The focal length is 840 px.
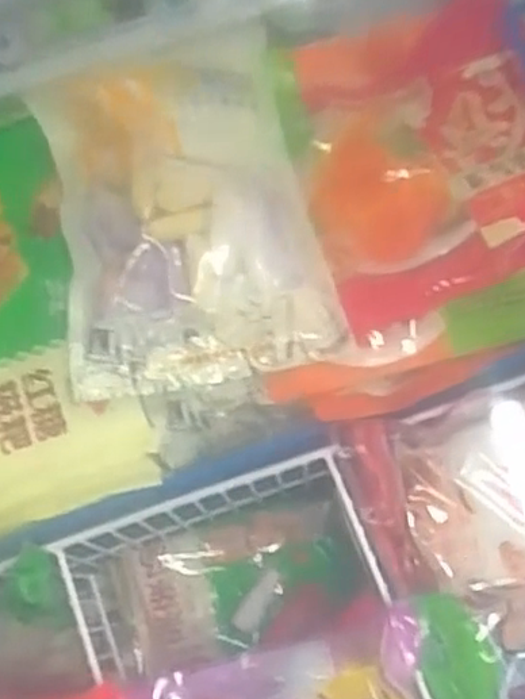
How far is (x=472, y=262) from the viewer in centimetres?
51.9

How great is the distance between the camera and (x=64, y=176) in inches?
22.09

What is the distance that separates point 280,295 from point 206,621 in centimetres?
26.2

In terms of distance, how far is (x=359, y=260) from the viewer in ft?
1.77

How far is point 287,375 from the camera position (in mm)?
551

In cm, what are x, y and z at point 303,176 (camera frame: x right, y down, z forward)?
(2.8, -11.7, 57.0)

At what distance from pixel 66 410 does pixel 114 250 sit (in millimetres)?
111

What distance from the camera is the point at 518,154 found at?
0.52 metres

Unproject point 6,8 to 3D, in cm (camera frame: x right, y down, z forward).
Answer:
(-15.4, -20.4, 51.9)

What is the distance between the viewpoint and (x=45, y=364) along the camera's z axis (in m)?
0.57

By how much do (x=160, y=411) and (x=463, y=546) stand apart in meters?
0.23

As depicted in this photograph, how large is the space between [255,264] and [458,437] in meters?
0.18

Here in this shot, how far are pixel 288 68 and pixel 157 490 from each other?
12.55 inches

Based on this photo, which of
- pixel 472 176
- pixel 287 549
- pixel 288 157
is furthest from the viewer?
pixel 287 549

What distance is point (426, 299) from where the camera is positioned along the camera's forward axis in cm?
54.8

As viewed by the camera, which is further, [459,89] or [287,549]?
[287,549]

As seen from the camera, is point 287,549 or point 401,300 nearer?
point 401,300

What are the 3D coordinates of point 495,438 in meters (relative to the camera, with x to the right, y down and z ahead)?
(0.161, 0.061, 0.567)

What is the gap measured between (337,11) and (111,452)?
35.0 cm

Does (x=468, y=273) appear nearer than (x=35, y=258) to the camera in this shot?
Yes

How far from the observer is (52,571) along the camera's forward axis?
0.58m

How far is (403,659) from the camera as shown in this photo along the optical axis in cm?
53.1

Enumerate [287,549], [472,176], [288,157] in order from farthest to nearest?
[287,549], [288,157], [472,176]
